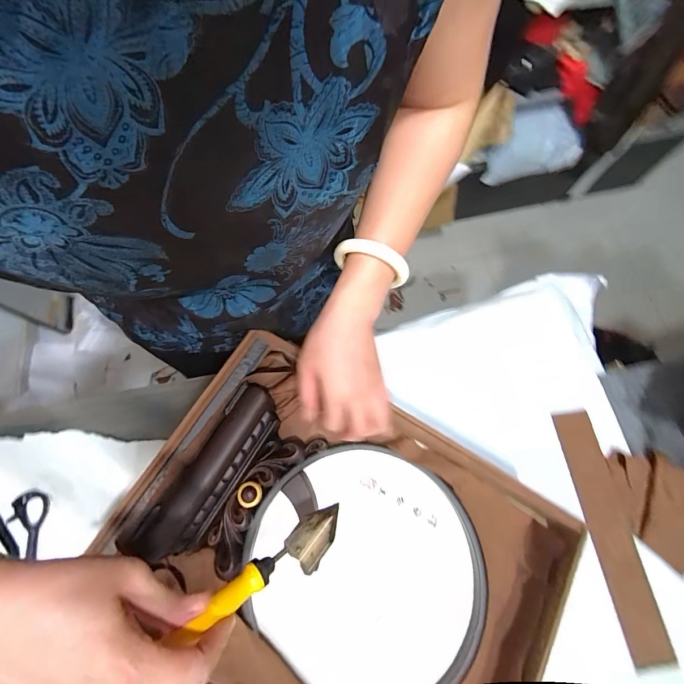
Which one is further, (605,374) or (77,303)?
(77,303)

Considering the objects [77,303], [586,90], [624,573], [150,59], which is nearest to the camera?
[150,59]

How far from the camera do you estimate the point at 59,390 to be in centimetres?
131.3

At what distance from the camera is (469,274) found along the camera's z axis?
161.0 centimetres

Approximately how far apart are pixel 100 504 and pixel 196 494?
0.620 feet

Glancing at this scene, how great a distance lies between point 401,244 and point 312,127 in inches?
8.07

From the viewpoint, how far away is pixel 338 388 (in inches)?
14.27

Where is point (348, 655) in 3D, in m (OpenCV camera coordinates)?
(0.007, 0.355, 0.416)

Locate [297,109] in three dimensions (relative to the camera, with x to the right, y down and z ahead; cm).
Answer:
(-2.2, -11.6, 17.0)

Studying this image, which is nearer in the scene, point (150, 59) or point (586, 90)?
point (150, 59)

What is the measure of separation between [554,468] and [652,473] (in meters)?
0.127

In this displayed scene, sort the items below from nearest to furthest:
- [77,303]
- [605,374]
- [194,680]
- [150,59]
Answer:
[150,59] < [194,680] < [605,374] < [77,303]

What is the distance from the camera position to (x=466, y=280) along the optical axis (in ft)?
5.202

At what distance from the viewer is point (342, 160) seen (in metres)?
0.206

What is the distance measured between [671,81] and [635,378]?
115.4 cm

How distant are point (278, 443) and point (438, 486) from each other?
0.211 metres

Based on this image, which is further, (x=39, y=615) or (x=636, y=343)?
(x=636, y=343)

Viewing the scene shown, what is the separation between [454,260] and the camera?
166.5 centimetres

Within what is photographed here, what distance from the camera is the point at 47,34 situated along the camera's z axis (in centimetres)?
10.8

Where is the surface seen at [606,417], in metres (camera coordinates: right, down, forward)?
(0.416, 0.117, 0.575)

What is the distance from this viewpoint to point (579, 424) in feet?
1.906

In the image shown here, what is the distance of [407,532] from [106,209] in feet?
1.520

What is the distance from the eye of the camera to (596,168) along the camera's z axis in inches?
52.56
